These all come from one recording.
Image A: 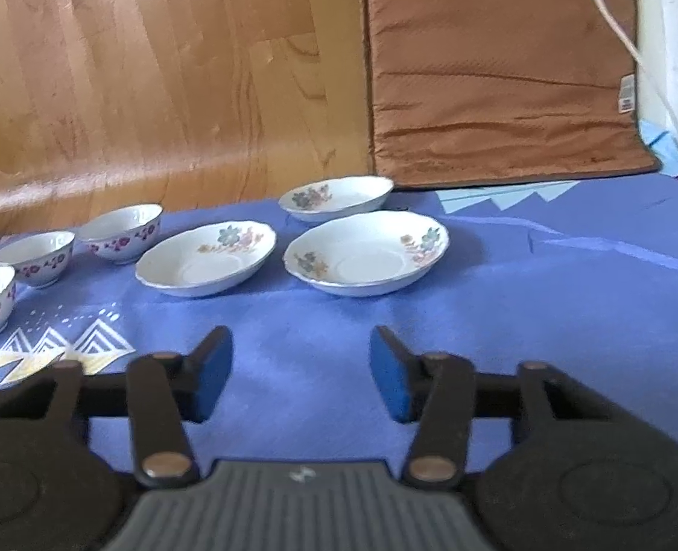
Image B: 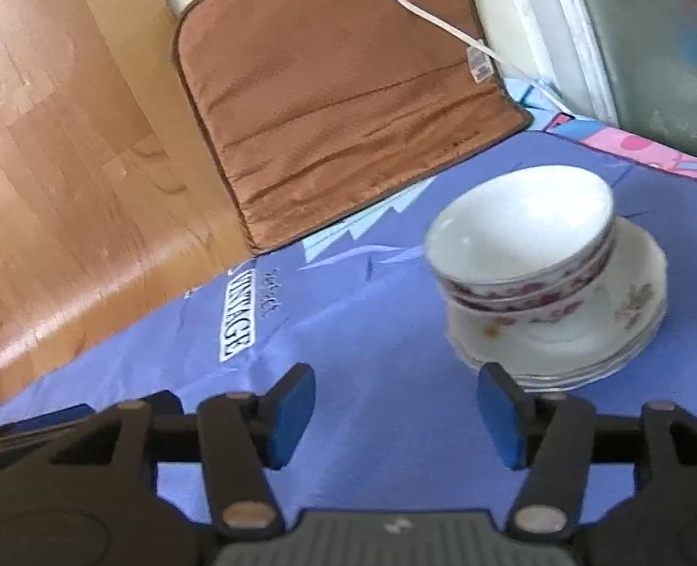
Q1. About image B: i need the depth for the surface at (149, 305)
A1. I'd estimate 0.624 metres.

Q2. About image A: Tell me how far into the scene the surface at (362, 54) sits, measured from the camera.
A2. I'd estimate 0.499 metres.

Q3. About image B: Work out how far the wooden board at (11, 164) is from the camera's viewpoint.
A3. Close to 0.542 metres.

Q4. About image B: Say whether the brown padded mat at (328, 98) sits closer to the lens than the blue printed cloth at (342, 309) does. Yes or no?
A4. No.

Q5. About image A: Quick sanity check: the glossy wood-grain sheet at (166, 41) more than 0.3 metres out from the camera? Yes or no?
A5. Yes.

